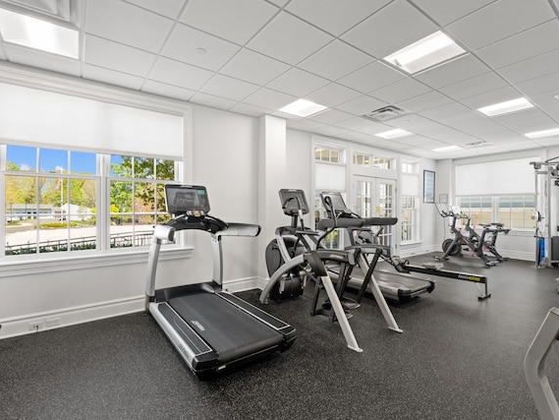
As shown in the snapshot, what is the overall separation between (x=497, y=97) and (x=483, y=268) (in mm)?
3906

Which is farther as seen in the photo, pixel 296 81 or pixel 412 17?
pixel 296 81

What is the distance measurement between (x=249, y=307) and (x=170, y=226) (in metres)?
1.21

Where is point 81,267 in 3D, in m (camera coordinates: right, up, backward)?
(-2.30, -0.66, -3.40)

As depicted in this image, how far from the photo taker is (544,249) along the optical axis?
6.53 meters

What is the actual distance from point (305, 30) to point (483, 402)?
3.14 metres

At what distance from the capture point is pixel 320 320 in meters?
3.41

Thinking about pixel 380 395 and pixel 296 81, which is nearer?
pixel 380 395

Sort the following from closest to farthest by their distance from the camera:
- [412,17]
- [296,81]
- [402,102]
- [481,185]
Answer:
[412,17], [296,81], [402,102], [481,185]

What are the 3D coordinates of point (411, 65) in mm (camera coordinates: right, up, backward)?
(1423, 1560, -3141)

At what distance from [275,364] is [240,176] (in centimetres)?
292

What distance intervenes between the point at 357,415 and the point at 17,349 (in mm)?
3075

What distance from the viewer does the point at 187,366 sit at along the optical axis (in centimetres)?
248

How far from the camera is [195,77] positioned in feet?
11.1

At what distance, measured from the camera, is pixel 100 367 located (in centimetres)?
246

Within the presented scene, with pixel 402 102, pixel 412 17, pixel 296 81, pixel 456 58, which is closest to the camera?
pixel 412 17

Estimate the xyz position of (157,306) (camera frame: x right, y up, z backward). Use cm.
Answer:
(-135, -107, -325)

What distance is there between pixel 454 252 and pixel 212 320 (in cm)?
668

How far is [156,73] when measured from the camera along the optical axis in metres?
3.27

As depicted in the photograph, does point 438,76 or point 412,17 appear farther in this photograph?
point 438,76

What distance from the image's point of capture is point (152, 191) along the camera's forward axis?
4.01 metres

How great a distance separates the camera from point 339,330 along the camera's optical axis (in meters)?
3.14

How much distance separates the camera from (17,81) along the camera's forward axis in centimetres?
306
